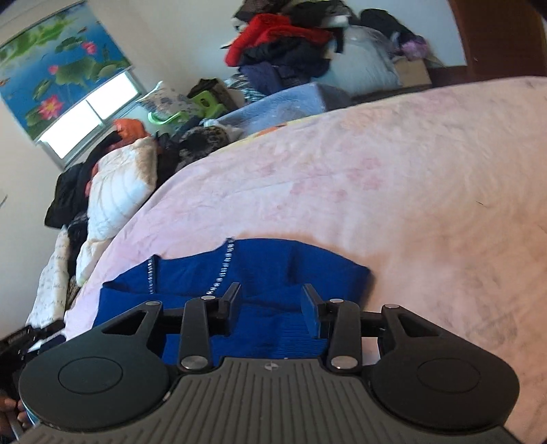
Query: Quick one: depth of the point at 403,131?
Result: 308mm
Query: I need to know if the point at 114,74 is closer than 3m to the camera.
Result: yes
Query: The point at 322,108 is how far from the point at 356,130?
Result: 298mm
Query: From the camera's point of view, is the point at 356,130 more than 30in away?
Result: no
